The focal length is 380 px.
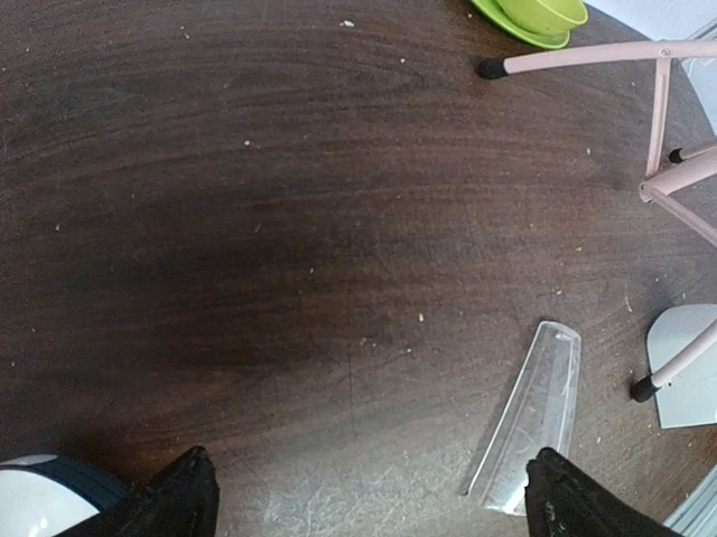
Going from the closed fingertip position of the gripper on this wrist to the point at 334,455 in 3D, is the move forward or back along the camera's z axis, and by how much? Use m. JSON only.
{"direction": "forward", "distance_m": 0.105}

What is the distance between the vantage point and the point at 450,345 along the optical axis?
23.1 cm

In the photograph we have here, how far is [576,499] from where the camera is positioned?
66 mm

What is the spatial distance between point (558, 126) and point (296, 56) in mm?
243

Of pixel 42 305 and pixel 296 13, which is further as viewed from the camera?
pixel 296 13

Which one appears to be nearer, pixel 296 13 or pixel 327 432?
pixel 327 432

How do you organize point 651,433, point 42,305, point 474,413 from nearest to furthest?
point 42,305 < point 474,413 < point 651,433

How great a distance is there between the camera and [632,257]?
30.6 cm

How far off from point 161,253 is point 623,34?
70.2 cm

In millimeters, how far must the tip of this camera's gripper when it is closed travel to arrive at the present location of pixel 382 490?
131

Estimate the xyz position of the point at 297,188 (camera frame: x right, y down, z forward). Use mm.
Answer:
(-43, -55, 221)

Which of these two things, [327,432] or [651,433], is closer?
[327,432]

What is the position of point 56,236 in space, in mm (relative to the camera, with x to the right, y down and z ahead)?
(-186, -26, 172)

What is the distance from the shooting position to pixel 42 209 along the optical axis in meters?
0.17

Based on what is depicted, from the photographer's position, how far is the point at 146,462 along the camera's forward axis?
0.17 metres

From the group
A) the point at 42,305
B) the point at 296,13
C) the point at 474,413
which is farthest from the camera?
the point at 296,13

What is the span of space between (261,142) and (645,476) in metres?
0.45

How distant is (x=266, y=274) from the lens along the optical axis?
0.21 metres

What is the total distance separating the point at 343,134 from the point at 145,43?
171 mm

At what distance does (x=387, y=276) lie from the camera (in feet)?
0.74

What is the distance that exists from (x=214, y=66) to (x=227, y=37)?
3.1cm

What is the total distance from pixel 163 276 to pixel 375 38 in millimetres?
240

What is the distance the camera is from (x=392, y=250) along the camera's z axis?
0.23 m

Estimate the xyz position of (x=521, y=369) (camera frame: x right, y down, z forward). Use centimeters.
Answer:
(10.7, 6.3, 24.3)

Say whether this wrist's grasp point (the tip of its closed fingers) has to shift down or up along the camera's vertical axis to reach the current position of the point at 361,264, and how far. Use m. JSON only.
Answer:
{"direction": "up", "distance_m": 0.062}

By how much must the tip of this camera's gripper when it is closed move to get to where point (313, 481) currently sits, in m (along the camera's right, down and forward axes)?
(-0.032, 0.061, 0.098)

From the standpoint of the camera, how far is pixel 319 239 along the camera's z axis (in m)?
0.22
